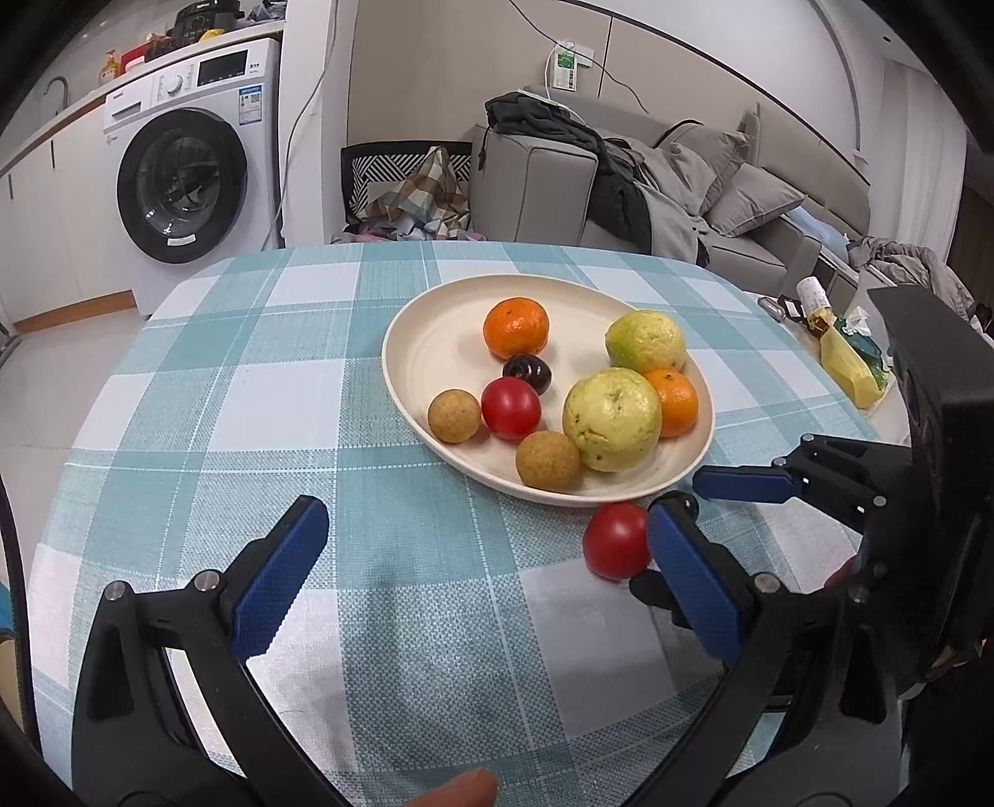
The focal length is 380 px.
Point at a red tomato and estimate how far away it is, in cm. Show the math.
Position in the image: (509, 401)
Edge pixels: (487, 424), (534, 390)
Apparent size = sqrt((534 - 487)**2 + (424 - 390)**2) = 58 px
True size ~ 2.8 cm
Distance from the camera = focal length * true size / apparent size = 380 * 2.8 / 58 = 18.3 cm
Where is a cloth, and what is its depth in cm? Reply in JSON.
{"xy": [450, 634], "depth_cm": 12.2}
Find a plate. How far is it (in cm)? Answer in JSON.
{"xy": [433, 342], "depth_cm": 24.0}
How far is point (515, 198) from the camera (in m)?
0.879
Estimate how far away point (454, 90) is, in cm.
116.6
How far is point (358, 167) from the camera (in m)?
1.261
